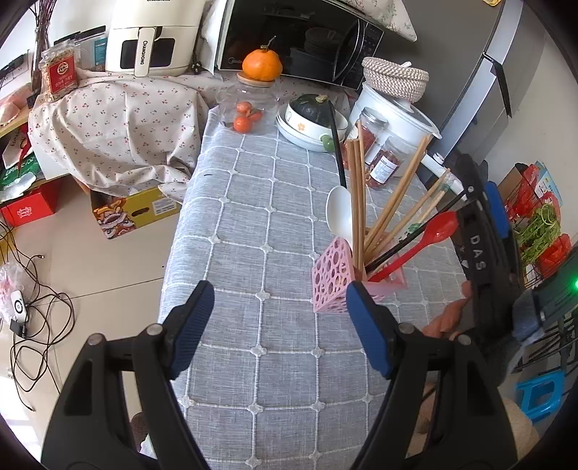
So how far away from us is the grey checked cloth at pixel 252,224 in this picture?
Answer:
Roughly 0.321 m.
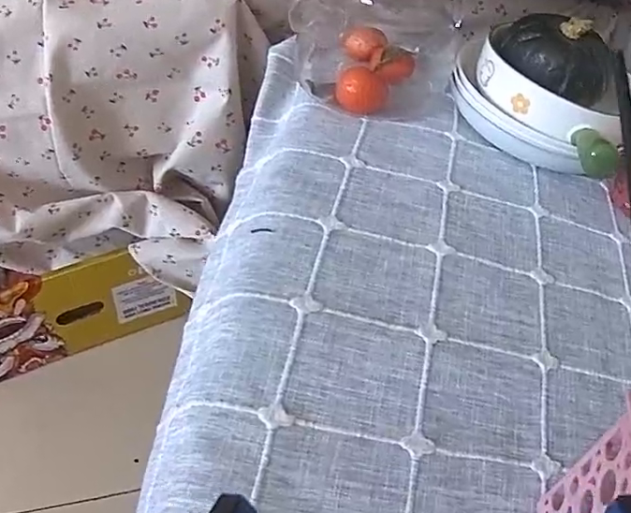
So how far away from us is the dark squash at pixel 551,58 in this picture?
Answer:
Roughly 0.413 m.
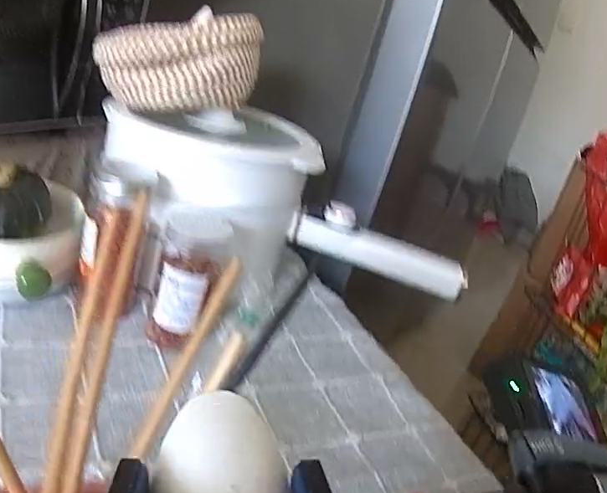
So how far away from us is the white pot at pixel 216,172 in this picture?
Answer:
Roughly 0.455 m.
